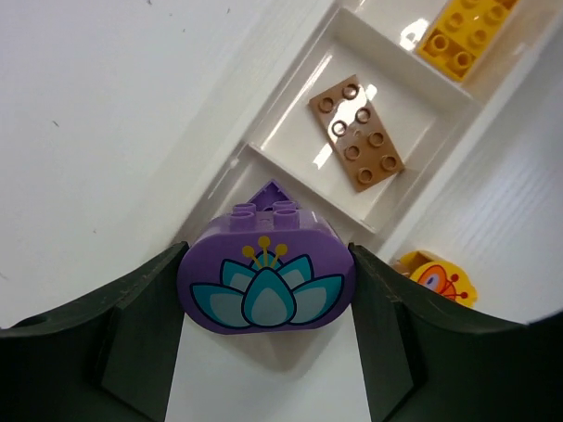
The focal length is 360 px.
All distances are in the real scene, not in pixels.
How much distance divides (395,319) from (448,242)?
0.557 ft

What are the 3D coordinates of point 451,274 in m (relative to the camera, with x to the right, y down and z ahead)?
(0.096, 0.036, 0.204)

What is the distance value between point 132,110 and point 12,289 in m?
0.146

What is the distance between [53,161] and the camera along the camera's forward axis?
23.6 centimetres

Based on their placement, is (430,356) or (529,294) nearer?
(430,356)

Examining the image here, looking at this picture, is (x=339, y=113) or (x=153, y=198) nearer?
(x=339, y=113)

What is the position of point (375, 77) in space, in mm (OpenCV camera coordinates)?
(57, -82, 220)

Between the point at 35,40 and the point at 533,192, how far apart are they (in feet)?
1.086

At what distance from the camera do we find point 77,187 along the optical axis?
23.7 cm

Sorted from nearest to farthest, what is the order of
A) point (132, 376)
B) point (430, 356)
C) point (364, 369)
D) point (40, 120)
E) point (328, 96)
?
point (430, 356), point (132, 376), point (364, 369), point (328, 96), point (40, 120)

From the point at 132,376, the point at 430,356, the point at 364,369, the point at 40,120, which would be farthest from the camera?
the point at 40,120

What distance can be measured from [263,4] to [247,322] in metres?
0.191

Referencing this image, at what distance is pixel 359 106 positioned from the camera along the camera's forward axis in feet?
0.699

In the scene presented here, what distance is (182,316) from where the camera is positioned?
134 mm

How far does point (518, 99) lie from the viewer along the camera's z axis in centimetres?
22.3

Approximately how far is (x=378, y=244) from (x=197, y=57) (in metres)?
0.159

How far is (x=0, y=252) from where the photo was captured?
242mm

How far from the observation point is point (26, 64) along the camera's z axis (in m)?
0.230

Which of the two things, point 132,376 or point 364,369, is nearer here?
point 132,376

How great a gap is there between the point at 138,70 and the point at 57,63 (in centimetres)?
5.3

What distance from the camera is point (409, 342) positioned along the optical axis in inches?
2.97

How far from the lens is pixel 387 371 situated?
92 mm

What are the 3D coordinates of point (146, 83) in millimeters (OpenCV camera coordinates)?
(-86, -80, 229)
